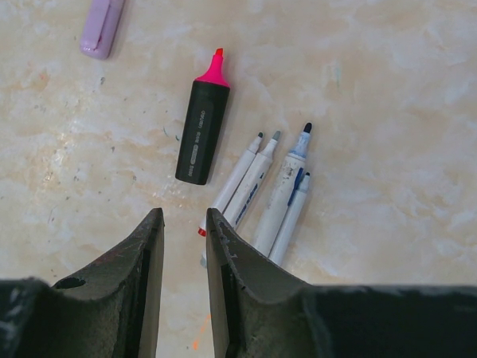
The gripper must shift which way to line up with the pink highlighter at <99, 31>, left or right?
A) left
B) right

A) left

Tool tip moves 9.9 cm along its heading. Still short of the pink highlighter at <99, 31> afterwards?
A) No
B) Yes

B) Yes

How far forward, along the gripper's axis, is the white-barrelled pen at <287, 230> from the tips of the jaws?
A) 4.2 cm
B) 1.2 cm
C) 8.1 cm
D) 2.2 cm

A) 4.2 cm

